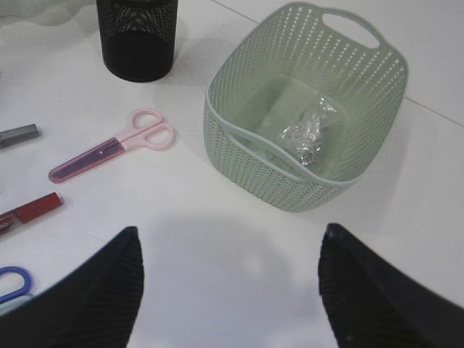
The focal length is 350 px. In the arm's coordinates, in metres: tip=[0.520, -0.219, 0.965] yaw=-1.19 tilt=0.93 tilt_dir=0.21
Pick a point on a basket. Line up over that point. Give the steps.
Basket: at (246, 164)
Where the gripper would land: (172, 301)
Offset right in the image ≈ 0.050 m
Offset up in the image ≈ 0.103 m
Image right, in the arm's axes = (cos(yaw), sin(yaw)) = (cos(-1.19), sin(-1.19)) = (0.372, -0.928)
Image up, in the arm's axes = (-sin(yaw), cos(yaw)) = (0.928, 0.372)
Move = offset right × image right + offset up × image up = 0.050 × (0.372, -0.928) + 0.103 × (0.928, 0.372) = (0.114, -0.008) m
Goal = tip + move = (0.520, -0.219) + (0.114, -0.008) = (0.634, -0.227) m
Length of the move = √(0.114² + (-0.008)²) = 0.114 m
Lined up before the move (within 0.02 m)? 0.114 ≥ 0.02, so no
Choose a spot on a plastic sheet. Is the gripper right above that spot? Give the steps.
Plastic sheet: at (309, 135)
Where the gripper would land: (172, 301)
Offset right in the image ≈ 0.121 m
Offset up in the image ≈ 0.153 m
Image right, in the arm's axes = (cos(yaw), sin(yaw)) = (cos(-1.19), sin(-1.19)) = (0.372, -0.928)
Image up, in the arm's axes = (-sin(yaw), cos(yaw)) = (0.928, 0.372)
Move = offset right × image right + offset up × image up = 0.121 × (0.372, -0.928) + 0.153 × (0.928, 0.372) = (0.187, -0.055) m
Goal = tip + move = (0.520, -0.219) + (0.187, -0.055) = (0.707, -0.274) m
Length of the move = √(0.187² + (-0.055)²) = 0.195 m
Lined up (within 0.02 m)? 0.195 ≥ 0.02, so no
